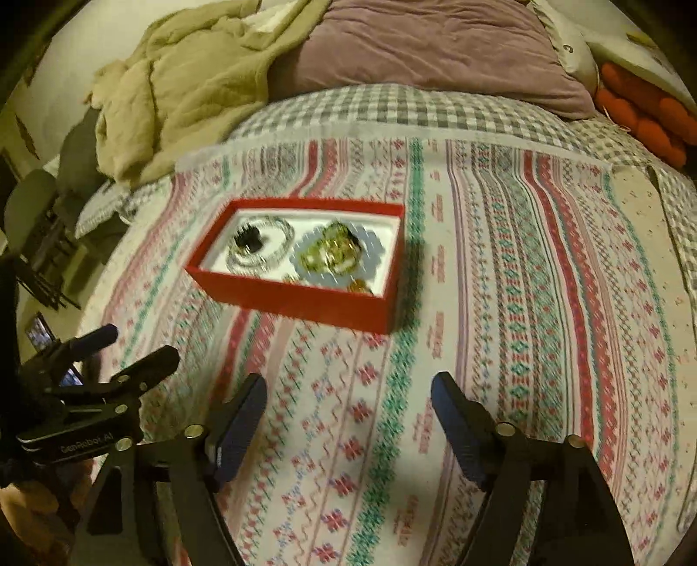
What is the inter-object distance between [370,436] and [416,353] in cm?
7.0

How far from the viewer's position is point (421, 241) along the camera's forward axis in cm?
24.8

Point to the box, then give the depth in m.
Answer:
[296, 300], 0.196 m

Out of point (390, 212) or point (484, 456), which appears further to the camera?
point (390, 212)

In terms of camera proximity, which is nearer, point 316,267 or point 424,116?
point 316,267

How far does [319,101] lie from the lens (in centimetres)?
39.4

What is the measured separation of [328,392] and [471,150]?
33.8cm

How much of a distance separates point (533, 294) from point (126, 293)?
1.712 feet

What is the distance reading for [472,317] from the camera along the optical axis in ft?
0.65

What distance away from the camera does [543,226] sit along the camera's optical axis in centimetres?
22.9

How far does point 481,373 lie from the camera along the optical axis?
6.91 inches

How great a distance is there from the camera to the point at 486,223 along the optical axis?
240 mm

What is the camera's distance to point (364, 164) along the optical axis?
0.33 meters

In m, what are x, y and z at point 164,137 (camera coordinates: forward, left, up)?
(0.466, 0.480, 0.437)

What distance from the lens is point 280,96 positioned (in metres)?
0.48

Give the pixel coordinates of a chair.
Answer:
[31,209]

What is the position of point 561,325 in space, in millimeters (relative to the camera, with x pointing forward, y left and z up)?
(177, -180, -16)

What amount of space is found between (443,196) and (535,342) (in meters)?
0.18

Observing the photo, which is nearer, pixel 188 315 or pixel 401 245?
pixel 401 245
